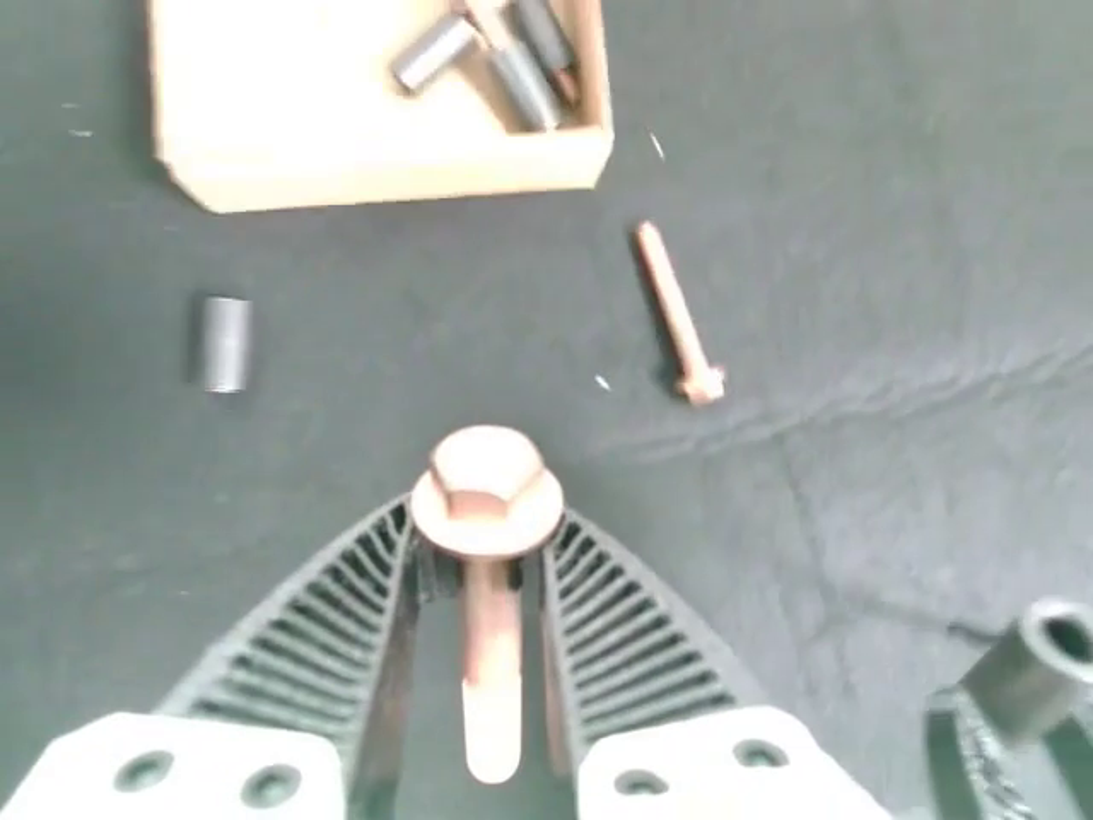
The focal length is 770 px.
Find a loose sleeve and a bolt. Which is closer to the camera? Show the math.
Loose sleeve: at (224, 342), depth: about 28.1 cm
Bolt: at (490, 598), depth: about 11.6 cm
Compare the depths: 11.6 < 28.1
Closer: bolt
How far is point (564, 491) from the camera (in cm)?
28.3
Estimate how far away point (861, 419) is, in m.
0.295
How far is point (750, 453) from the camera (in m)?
0.291
